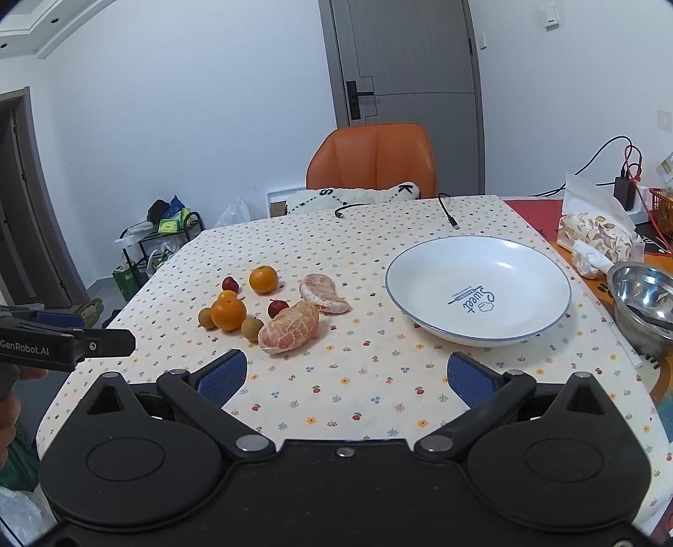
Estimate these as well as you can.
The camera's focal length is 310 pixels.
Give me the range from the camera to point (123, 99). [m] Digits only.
1.518
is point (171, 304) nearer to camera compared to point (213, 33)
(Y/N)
Y
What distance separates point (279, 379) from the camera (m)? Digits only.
0.282
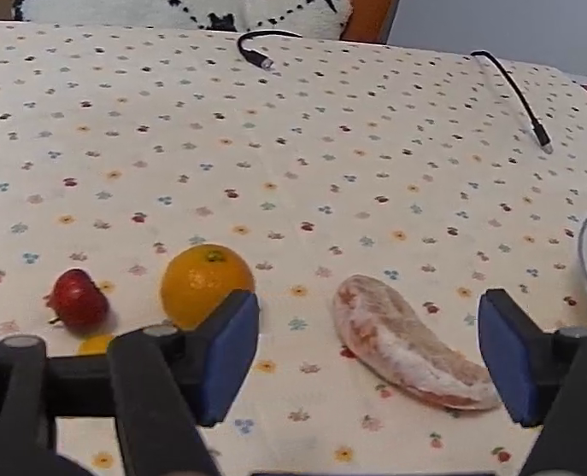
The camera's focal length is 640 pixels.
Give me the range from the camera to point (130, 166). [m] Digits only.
0.352
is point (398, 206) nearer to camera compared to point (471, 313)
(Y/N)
N
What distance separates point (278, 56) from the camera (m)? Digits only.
0.517
